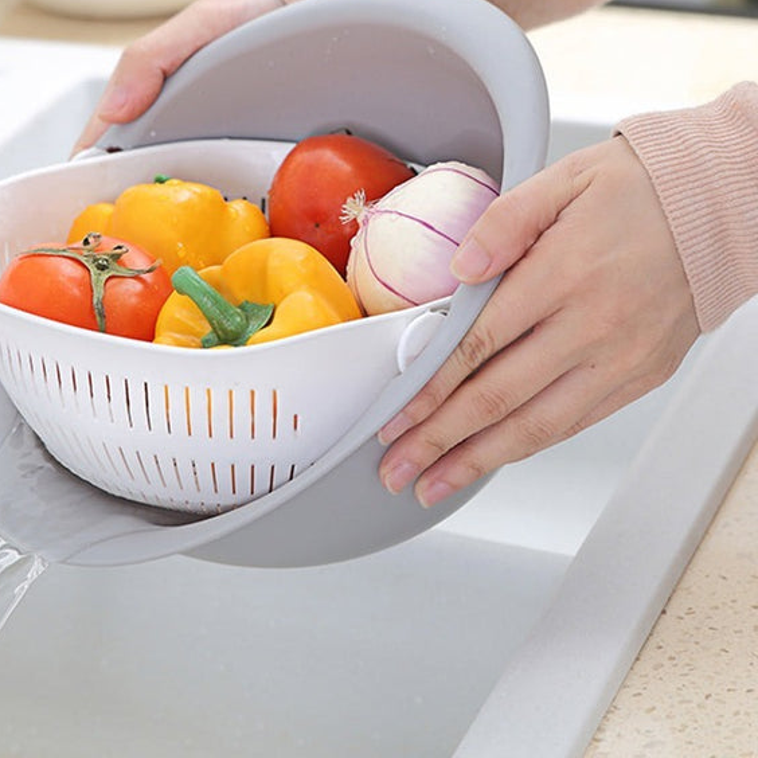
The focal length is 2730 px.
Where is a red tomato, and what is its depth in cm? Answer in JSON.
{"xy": [74, 289], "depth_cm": 106.7}
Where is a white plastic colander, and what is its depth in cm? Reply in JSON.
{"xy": [163, 386], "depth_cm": 101.6}
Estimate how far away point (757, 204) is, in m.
1.06
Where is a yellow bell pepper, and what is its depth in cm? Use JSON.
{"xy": [256, 297], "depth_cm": 108.5}
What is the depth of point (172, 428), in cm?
102.5
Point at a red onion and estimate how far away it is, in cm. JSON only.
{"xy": [414, 235], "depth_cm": 107.1}
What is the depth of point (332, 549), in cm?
104.9
